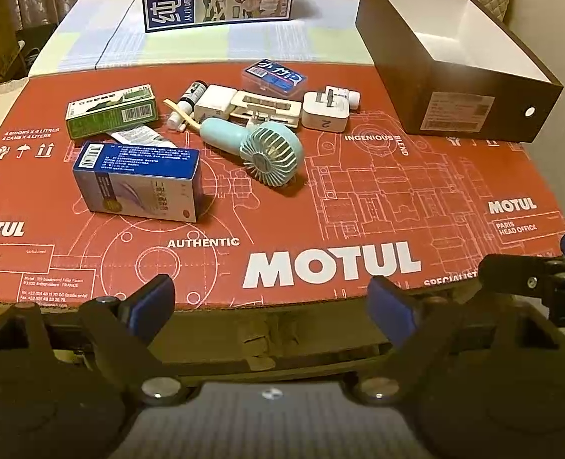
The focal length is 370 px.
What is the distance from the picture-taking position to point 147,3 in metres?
0.52

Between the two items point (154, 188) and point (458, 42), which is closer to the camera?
point (154, 188)

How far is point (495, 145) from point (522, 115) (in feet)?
0.21

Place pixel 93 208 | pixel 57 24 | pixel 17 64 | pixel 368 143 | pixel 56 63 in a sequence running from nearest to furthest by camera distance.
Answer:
pixel 93 208 → pixel 368 143 → pixel 56 63 → pixel 17 64 → pixel 57 24

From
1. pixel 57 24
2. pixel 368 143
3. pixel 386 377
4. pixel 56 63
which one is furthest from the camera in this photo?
pixel 57 24

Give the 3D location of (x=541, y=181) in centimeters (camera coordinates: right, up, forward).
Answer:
(38.2, 6.0, 45.1)

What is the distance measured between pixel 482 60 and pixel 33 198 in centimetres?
77.5

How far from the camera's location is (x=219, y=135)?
1.298 ft

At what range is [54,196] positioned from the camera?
1.169 feet

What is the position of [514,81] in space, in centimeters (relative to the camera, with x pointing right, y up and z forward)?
(31.1, 18.6, 39.7)

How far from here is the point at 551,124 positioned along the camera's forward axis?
0.86 m

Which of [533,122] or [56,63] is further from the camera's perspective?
[56,63]

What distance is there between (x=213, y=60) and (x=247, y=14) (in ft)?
0.50

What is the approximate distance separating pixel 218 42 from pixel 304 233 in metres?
0.40

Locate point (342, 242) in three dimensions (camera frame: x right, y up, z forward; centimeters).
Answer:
(5.9, -1.3, 36.5)

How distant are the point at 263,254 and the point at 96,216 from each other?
0.18 m

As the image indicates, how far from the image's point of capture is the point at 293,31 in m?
0.61

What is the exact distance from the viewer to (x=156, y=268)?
1.073 ft

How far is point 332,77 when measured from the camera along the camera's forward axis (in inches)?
21.08

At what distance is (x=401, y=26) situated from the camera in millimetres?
444

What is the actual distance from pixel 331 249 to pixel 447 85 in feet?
0.83

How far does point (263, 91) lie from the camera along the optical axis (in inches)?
18.70

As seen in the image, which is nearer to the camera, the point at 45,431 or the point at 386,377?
the point at 45,431
